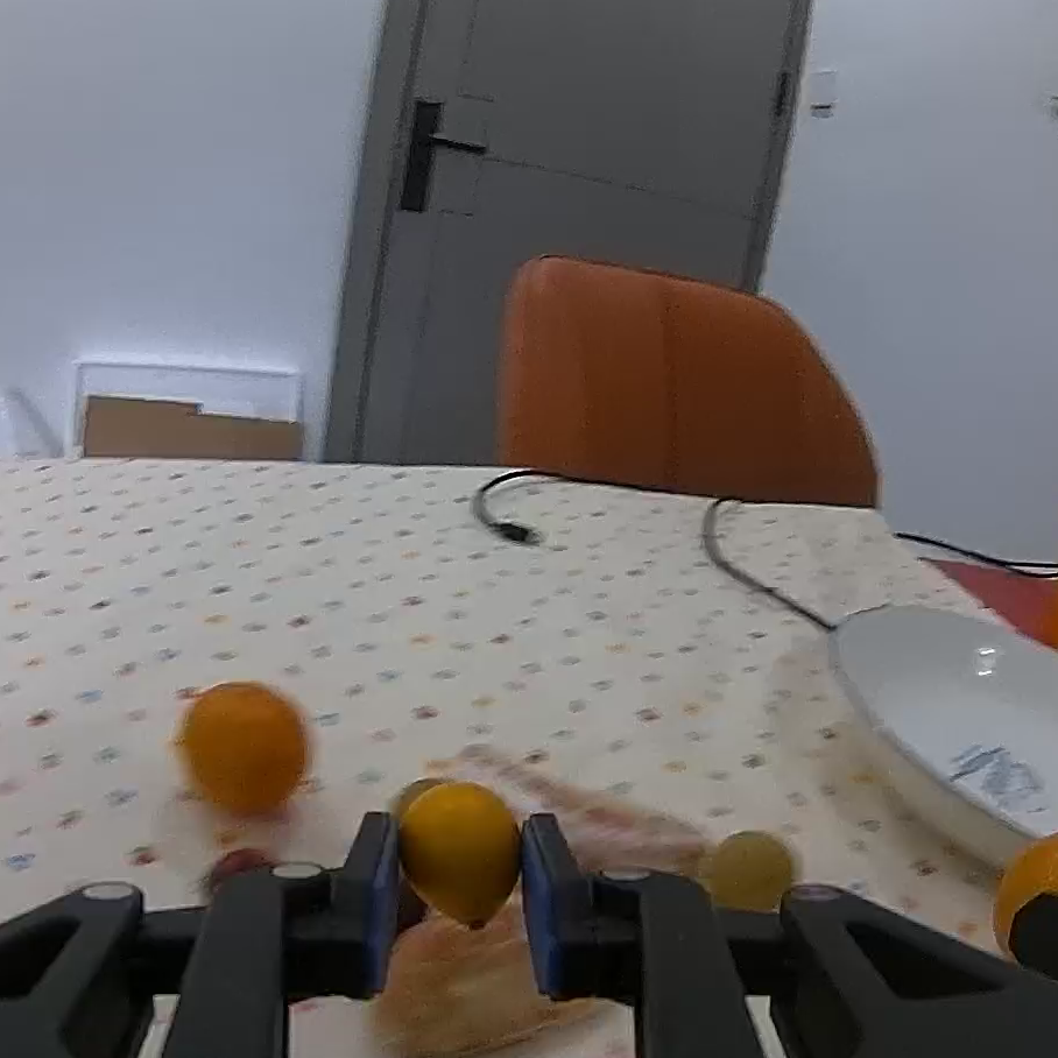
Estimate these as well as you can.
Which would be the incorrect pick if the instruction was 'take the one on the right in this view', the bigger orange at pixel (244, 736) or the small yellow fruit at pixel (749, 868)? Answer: the bigger orange
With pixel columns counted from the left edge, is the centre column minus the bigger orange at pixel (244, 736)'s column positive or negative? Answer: positive
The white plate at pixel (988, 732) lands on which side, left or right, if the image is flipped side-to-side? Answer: left
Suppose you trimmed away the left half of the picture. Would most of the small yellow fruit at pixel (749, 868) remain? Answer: yes
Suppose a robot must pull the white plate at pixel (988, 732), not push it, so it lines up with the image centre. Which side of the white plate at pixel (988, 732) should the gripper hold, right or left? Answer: left
